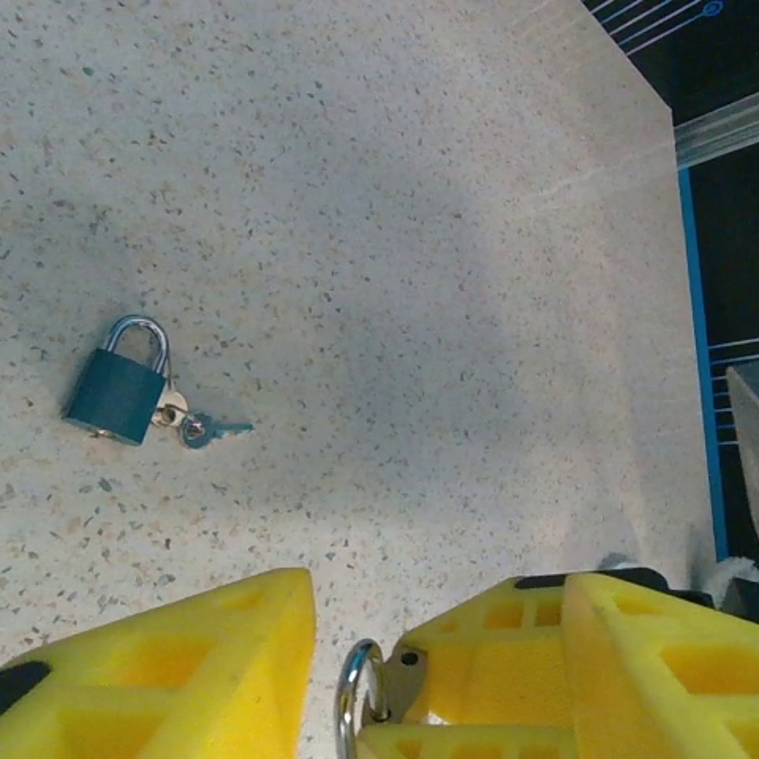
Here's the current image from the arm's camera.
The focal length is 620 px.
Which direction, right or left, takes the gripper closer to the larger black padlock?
Left.

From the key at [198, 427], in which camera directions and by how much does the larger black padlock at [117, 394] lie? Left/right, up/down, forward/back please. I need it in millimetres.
Left 16mm, then up 13mm, then back 27mm.

